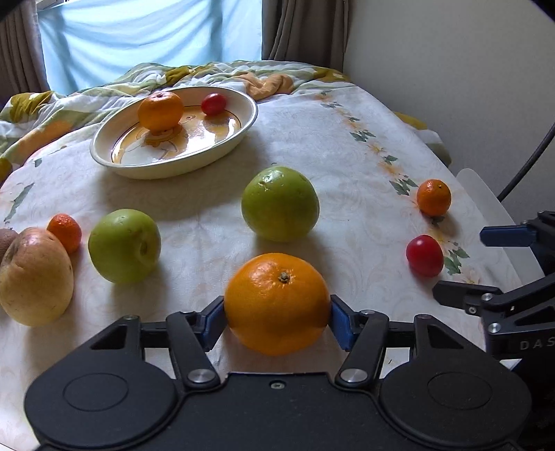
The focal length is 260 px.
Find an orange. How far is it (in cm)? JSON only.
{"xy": [278, 304], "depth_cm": 11.2}
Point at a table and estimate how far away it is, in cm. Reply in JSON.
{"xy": [347, 146], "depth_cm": 28.2}
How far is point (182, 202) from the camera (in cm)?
21.1
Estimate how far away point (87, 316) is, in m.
0.14
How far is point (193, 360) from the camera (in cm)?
6.8
